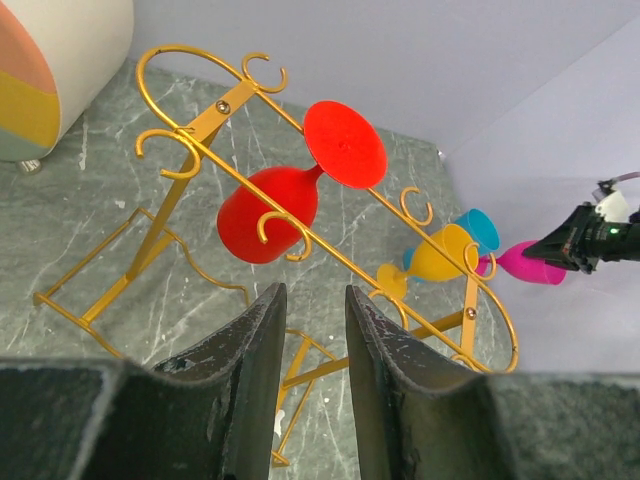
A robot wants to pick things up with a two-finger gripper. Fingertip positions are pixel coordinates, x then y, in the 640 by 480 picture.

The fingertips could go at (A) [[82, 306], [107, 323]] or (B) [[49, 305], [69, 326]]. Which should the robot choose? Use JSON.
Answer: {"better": "A", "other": "too_narrow"}

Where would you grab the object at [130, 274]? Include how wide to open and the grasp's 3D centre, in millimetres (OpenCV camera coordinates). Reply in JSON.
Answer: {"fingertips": [[95, 273], [145, 281]], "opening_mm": 47, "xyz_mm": [-203, 36, 398]}

